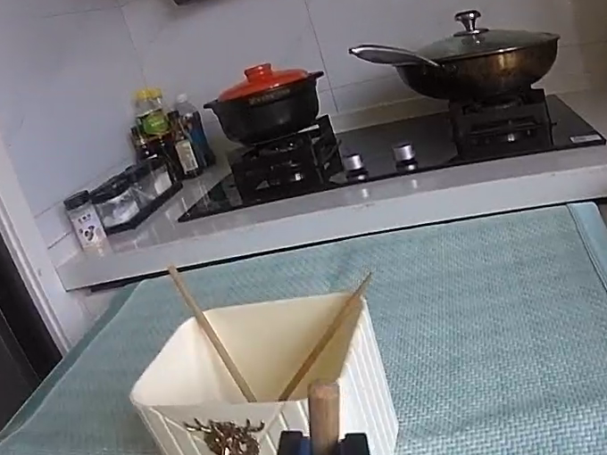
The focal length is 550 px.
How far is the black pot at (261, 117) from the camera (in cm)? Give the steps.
Actual span ≈ 19.9 cm
Edge pixels: (221, 126), (317, 98)
Span in the image = √((317 − 221)² + (126 − 98)²) = 100 px
Depth = focal length × actual span / span in the image = 550 × 19.9 / 100 = 109.5 cm
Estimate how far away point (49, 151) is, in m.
0.995
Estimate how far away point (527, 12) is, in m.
1.083
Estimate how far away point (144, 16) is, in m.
1.263
